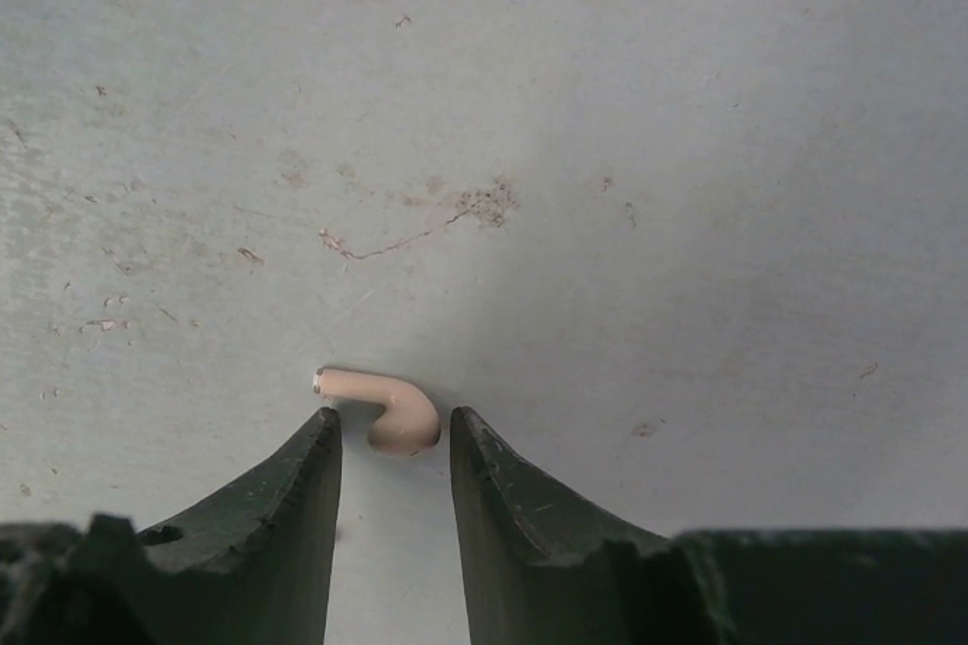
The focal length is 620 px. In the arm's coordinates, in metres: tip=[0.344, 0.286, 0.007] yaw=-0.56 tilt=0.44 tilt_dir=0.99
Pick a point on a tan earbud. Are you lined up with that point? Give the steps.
Tan earbud: at (404, 433)
Where the gripper would land: (392, 416)
Gap right in the picture: about 0.002 m
Gap up in the picture: about -0.002 m
Picture right, in the arm's axes = (cos(yaw), sin(yaw)) = (cos(-0.56), sin(-0.56)) = (0.847, -0.531)
Picture up, in the arm's axes = (-sin(yaw), cos(yaw)) = (0.531, 0.847)
Move = gap right * picture right + gap up * picture up = 0.002 * (0.847, -0.531) + (-0.002) * (0.531, 0.847) = (0.001, -0.003) m
Target = tip + move = (0.344, 0.286) + (0.001, -0.003) = (0.345, 0.283) m
Length of the move = sqrt(0.001^2 + (-0.003)^2) = 0.003 m
Lined up (within 0.02 m)? 0.003 < 0.02, so yes
